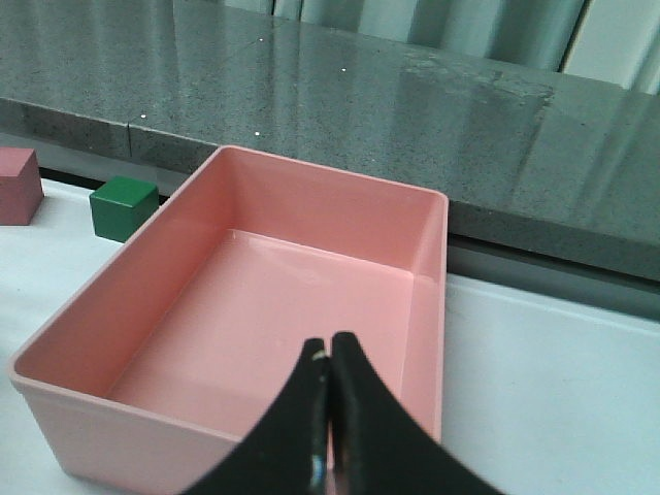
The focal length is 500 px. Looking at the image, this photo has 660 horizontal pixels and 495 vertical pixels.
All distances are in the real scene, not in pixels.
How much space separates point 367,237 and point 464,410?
0.660ft

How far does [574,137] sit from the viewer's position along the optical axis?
707 mm

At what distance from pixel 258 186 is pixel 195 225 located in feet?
0.282

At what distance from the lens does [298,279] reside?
515mm

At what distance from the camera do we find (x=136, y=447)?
0.288m

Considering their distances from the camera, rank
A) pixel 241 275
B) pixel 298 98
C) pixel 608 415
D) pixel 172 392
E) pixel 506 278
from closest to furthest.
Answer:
1. pixel 172 392
2. pixel 608 415
3. pixel 241 275
4. pixel 506 278
5. pixel 298 98

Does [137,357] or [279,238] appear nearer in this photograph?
[137,357]

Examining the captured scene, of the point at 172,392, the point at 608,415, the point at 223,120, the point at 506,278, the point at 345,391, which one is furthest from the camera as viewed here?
the point at 223,120

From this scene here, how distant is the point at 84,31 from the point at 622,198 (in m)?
0.817

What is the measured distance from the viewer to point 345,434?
7.9 centimetres

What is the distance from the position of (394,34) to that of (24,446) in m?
0.936

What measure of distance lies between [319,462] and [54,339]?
0.970 ft

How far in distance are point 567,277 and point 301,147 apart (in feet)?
1.049

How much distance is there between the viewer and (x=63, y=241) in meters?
0.532

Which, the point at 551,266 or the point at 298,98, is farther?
the point at 298,98

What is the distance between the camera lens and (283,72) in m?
0.780

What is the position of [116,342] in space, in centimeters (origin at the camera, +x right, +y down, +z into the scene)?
(-16.2, 7.9, 37.8)

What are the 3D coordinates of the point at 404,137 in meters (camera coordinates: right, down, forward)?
(0.088, -0.124, 0.632)

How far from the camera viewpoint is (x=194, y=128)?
0.571 metres

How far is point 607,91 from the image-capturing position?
918 mm

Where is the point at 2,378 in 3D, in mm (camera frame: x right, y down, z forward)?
(-251, 107, 385)

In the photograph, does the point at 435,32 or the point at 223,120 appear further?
the point at 435,32

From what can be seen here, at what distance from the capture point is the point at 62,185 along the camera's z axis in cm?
61.2
